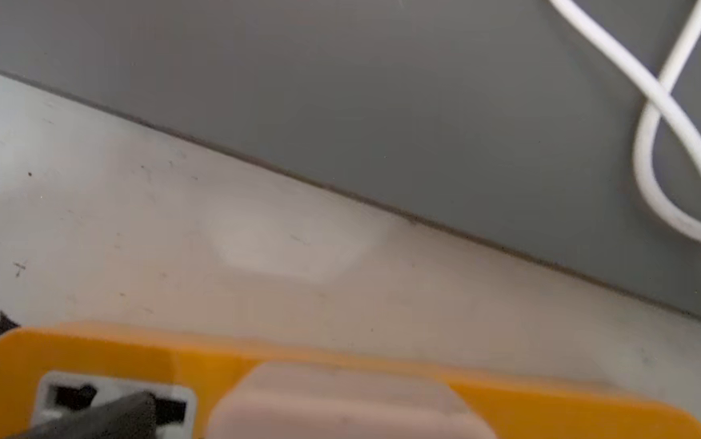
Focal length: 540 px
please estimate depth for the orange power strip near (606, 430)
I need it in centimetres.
About 11.2 centimetres.
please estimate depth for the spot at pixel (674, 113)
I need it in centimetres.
About 14.5 centimetres.
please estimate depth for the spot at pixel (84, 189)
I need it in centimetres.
About 15.0 centimetres.
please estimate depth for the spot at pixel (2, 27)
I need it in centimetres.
About 14.6 centimetres.
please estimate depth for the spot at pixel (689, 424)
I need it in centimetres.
About 11.4 centimetres.
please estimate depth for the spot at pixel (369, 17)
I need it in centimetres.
About 14.9 centimetres.
